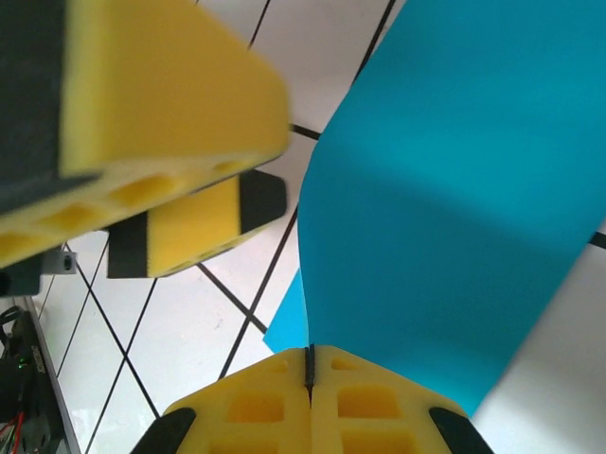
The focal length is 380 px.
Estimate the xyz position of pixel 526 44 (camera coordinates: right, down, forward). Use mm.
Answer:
(79, -65, 130)

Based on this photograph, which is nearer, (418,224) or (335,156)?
(418,224)

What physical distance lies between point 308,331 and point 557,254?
0.333 feet

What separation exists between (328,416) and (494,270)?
0.090m

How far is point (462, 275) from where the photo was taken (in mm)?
132

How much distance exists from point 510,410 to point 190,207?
5.20 inches

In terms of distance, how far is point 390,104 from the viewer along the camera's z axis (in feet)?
0.535

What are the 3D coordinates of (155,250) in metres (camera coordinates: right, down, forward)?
(-0.058, 0.007, 0.146)

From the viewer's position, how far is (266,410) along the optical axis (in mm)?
73

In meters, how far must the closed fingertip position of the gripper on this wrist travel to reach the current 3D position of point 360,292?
0.068

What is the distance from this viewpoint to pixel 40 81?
4.5 cm

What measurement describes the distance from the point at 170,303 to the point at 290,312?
0.358 ft

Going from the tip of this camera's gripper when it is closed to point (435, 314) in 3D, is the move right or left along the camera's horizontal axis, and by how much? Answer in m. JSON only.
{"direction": "right", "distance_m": 0.046}

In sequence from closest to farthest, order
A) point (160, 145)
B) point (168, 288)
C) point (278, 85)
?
point (160, 145)
point (278, 85)
point (168, 288)

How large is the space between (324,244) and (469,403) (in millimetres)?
85

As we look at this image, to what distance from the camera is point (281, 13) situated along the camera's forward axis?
0.747ft

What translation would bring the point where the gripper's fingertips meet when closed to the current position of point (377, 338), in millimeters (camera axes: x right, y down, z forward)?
(28, 8, 56)

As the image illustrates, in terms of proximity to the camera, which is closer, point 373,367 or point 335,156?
point 373,367

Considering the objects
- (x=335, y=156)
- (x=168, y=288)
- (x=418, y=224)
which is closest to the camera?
(x=418, y=224)

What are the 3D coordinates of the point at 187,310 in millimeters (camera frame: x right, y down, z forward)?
(-73, 51, 238)

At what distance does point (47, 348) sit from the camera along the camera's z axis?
39.3 cm

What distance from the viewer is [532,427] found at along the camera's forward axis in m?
0.112

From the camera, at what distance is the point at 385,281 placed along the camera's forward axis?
0.494 feet

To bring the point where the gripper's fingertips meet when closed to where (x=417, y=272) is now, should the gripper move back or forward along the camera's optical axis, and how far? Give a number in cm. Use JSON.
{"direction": "forward", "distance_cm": 5.0}

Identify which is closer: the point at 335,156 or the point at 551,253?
the point at 551,253

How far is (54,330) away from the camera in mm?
389
